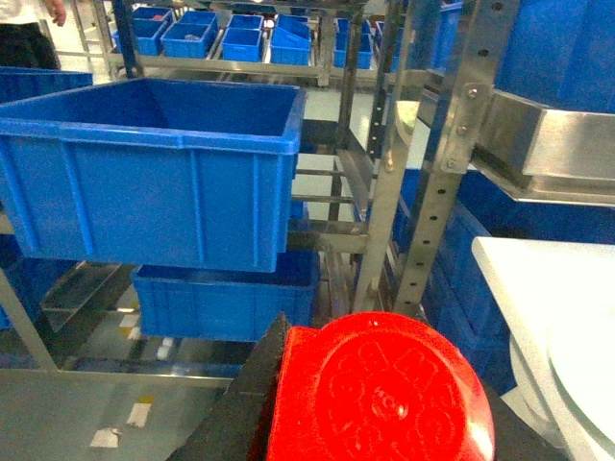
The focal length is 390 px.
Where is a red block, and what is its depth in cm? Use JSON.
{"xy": [380, 394], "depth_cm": 6.3}
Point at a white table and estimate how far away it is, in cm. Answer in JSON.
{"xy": [548, 289], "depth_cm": 44.3}
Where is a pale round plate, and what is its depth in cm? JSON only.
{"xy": [581, 365], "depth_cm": 35.3}
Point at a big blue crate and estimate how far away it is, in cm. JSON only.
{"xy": [159, 168], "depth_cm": 40.2}
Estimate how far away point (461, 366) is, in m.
0.07
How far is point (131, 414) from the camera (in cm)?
103.8
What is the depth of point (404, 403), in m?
0.06
